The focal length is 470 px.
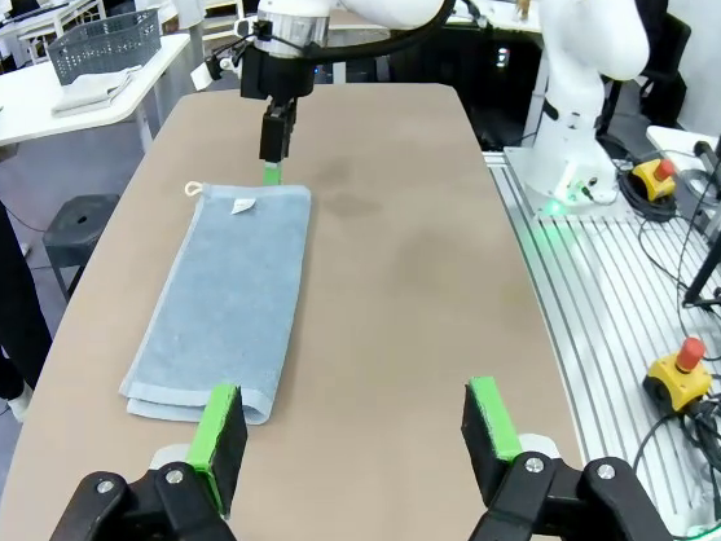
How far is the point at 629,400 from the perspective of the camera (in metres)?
0.592

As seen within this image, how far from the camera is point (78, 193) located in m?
2.179

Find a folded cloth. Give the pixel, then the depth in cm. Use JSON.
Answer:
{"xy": [91, 88], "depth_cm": 100.9}

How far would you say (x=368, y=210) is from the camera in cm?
65.8

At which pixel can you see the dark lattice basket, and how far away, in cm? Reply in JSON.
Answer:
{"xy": [105, 47], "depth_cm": 103.9}

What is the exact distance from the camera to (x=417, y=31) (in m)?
0.483

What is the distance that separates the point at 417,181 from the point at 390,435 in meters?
0.406

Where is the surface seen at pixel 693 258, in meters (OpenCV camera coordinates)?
(0.683, -0.026, 0.797)

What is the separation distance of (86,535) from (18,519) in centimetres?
44.0

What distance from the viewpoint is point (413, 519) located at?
372 mm

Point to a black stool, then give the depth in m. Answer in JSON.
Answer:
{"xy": [78, 231], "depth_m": 1.343}

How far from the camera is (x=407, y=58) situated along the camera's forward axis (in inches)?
75.75

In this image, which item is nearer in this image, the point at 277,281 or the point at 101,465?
the point at 101,465

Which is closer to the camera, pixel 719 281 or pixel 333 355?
pixel 333 355

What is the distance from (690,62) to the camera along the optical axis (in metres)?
2.394

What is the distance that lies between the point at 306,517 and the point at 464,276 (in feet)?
1.106

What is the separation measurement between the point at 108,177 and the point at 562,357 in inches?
94.96

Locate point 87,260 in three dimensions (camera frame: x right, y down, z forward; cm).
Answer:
(-87.8, -3.2, 134.0)

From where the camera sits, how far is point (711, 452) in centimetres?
48.7

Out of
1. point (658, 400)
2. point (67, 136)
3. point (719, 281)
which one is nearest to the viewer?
point (658, 400)
